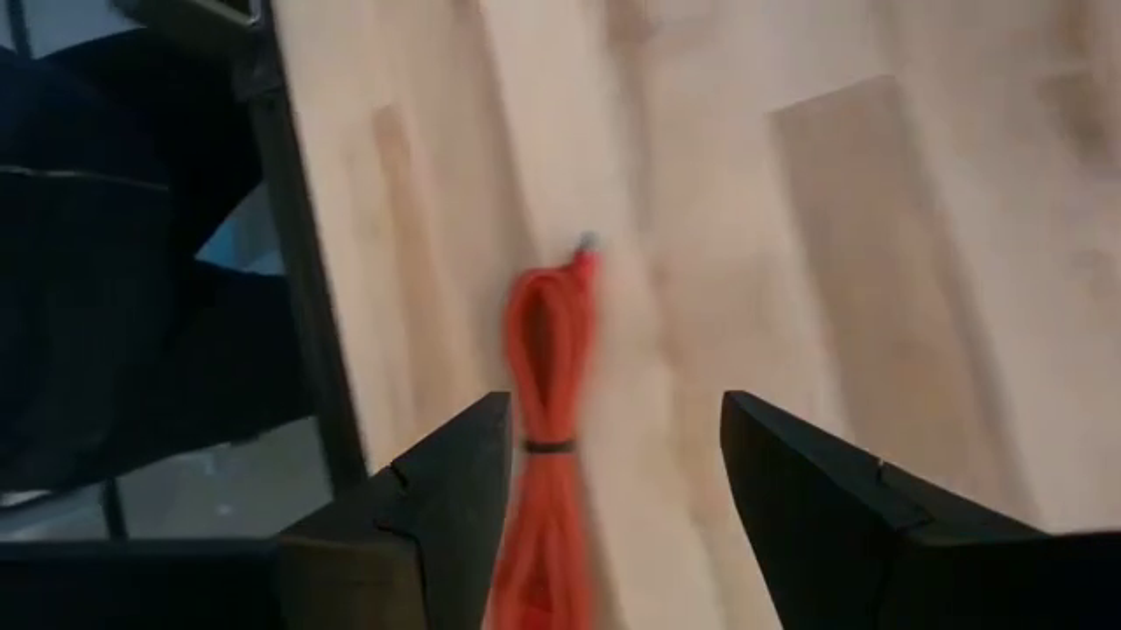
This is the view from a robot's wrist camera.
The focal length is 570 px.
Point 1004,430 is 0.000 metres above the table.
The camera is 0.195 metres above the table.
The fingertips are 0.089 metres off the table.
